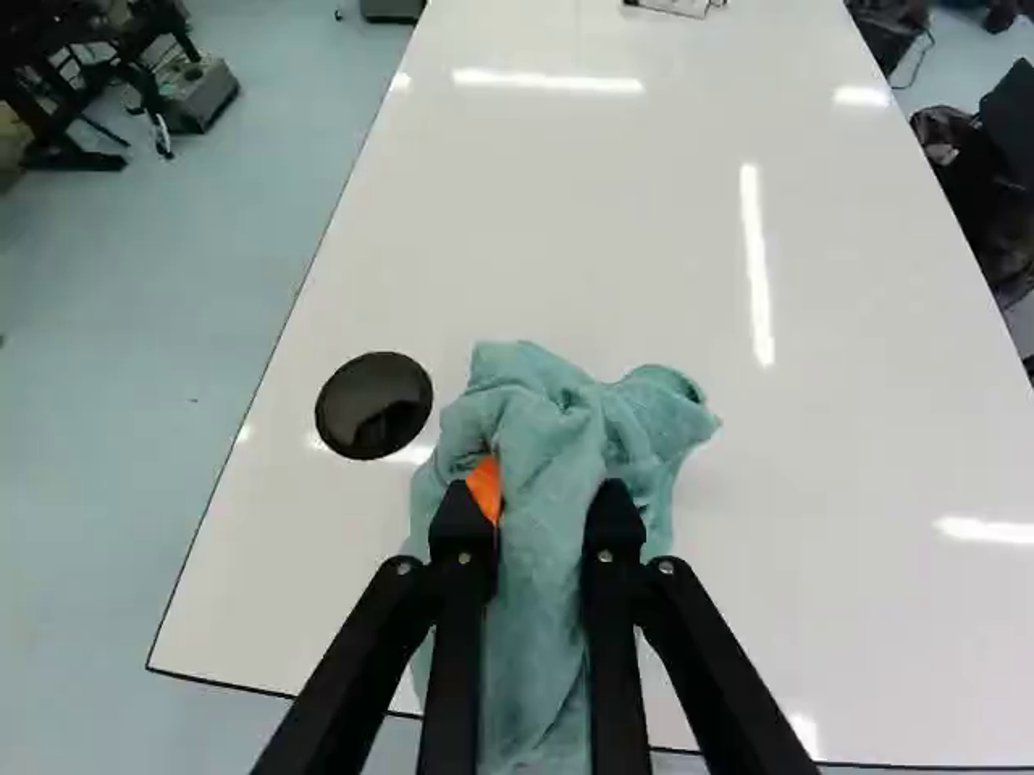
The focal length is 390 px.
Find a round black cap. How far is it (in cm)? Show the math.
Pixel: (374, 407)
Edge pixels: (330, 449), (418, 361)
Size in the image = sqrt((418 - 330)^2 + (449 - 361)^2) = 124 px
True size ≈ 9.0 cm
Depth = focal length * true size / size in the image = 390 * 9.0 / 124 = 28.3 cm
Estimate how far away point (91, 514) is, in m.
1.043
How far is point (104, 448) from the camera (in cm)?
112.0
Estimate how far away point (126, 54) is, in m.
1.348
